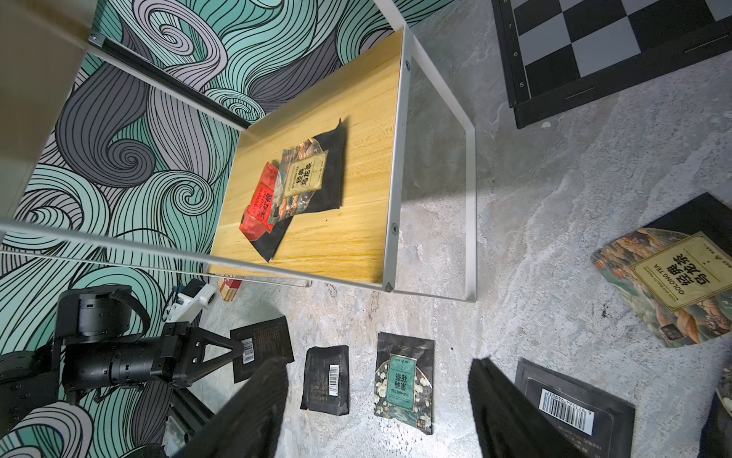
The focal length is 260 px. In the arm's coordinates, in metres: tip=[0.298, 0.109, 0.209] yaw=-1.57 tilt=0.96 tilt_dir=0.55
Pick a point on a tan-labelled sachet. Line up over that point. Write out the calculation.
Tan-labelled sachet: at (673, 285)
Where the gripper would land: (502, 338)
Error right in the image ≈ 0.124 m
Error up in the image ≈ 0.040 m
Image right, in the arm's axes = (cos(yaw), sin(yaw)) = (cos(-1.57), sin(-1.57)) = (0.001, -1.000)
Image up, in the arm's axes = (-sin(yaw), cos(yaw)) = (1.000, 0.001)
Move = error right × image right + error up × image up = 0.124 × (0.001, -1.000) + 0.040 × (1.000, 0.001) = (0.040, -0.124) m
Target = tip + move = (0.298, 0.109) + (0.040, -0.124) = (0.338, -0.015) m
Distance to move = √(0.040² + (-0.124)²) = 0.130 m
Lined up already (within 0.02 m)? 0.130 ≥ 0.02, so no
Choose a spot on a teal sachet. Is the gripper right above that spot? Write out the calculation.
Teal sachet: at (404, 381)
Where the gripper would land: (502, 338)
Error right in the image ≈ -0.112 m
Error up in the image ≈ -0.050 m
Image right, in the arm's axes = (cos(yaw), sin(yaw)) = (cos(-1.57), sin(-1.57)) = (0.001, -1.000)
Image up, in the arm's axes = (-sin(yaw), cos(yaw)) = (1.000, 0.001)
Move = error right × image right + error up × image up = -0.112 × (0.001, -1.000) + (-0.050) × (1.000, 0.001) = (-0.050, 0.112) m
Target = tip + move = (0.298, 0.109) + (-0.050, 0.112) = (0.248, 0.221) m
Distance to move = √((-0.050)² + 0.112²) = 0.123 m
Lined up (within 0.02 m)? 0.123 ≥ 0.02, so no
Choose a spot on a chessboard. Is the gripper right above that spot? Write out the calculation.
Chessboard: at (618, 43)
Where the gripper would land: (502, 338)
Error right in the image ≈ 0.130 m
Error up in the image ≈ 0.227 m
Image right, in the arm's axes = (cos(yaw), sin(yaw)) = (cos(-1.57), sin(-1.57)) = (0.001, -1.000)
Image up, in the arm's axes = (-sin(yaw), cos(yaw)) = (1.000, 0.001)
Move = error right × image right + error up × image up = 0.130 × (0.001, -1.000) + 0.227 × (1.000, 0.001) = (0.227, -0.130) m
Target = tip + move = (0.298, 0.109) + (0.227, -0.130) = (0.525, -0.021) m
Distance to move = √(0.227² + (-0.130)²) = 0.262 m
Lined up (within 0.02 m)? 0.262 ≥ 0.02, so no
